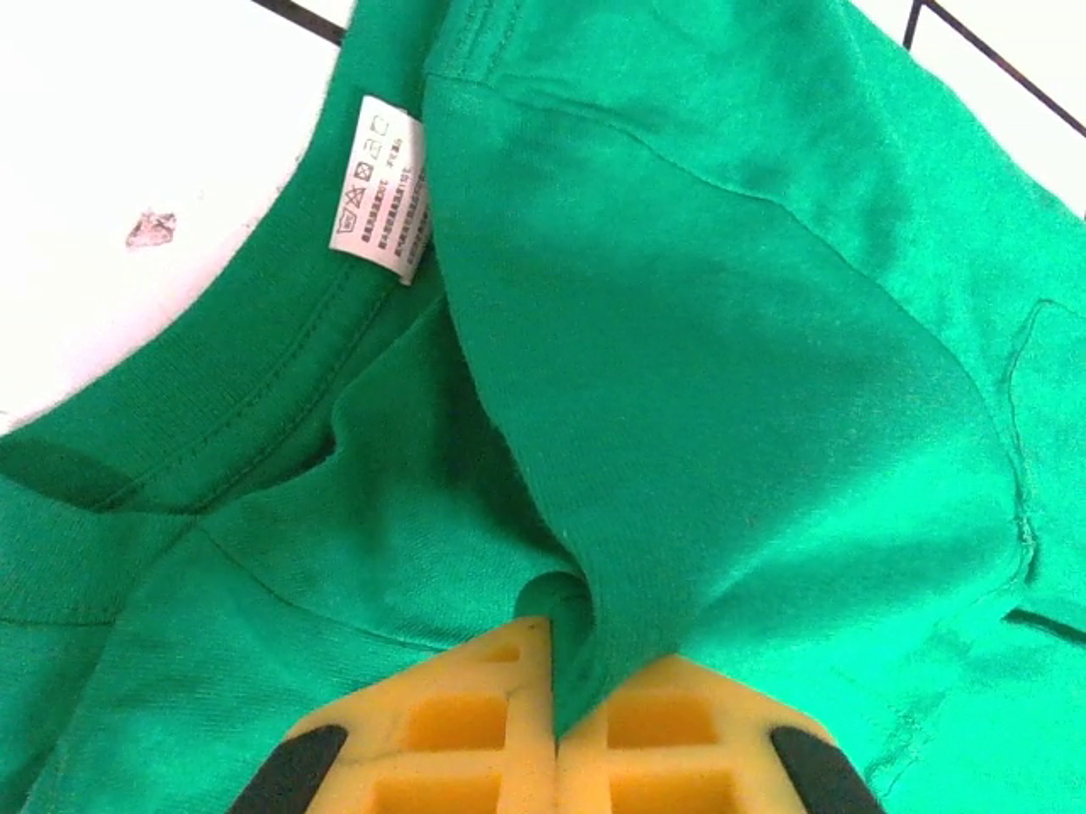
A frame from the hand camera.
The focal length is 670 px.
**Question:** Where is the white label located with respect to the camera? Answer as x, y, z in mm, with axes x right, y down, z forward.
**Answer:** [-31, -38, 132]

